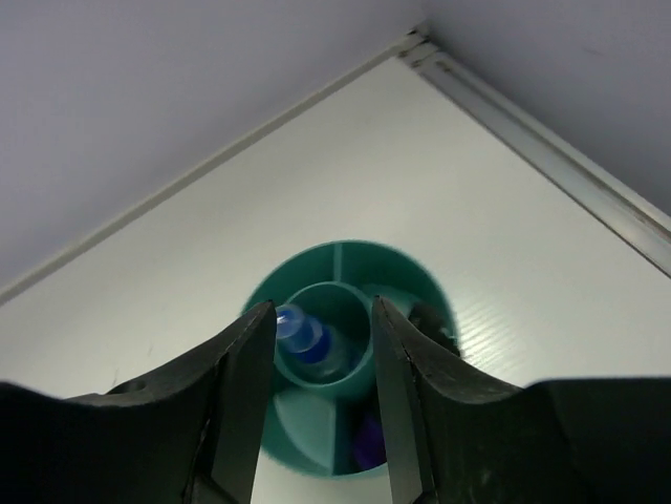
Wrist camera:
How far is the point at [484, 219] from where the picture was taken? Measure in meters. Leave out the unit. 0.372
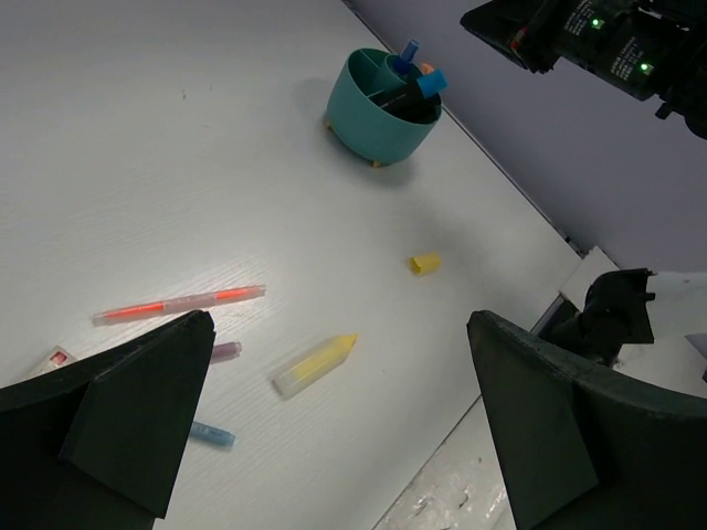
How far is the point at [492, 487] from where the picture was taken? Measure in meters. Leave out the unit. 0.442
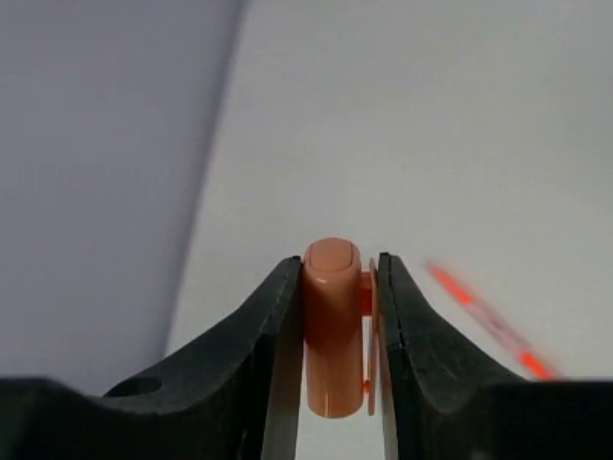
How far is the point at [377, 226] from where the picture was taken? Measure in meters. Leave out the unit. 0.473
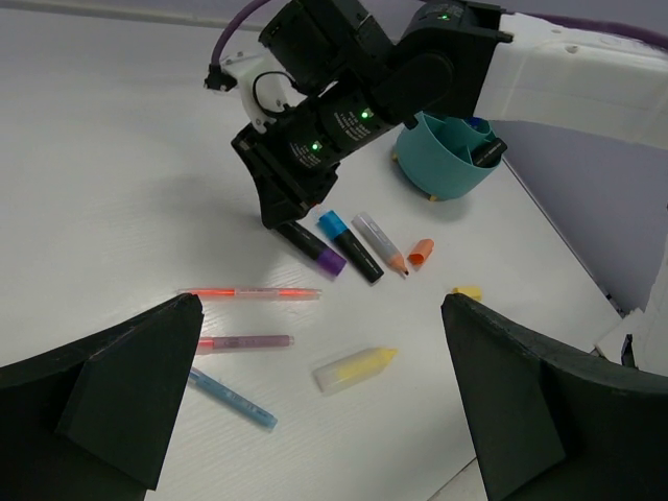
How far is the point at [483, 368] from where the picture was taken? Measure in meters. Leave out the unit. 0.111
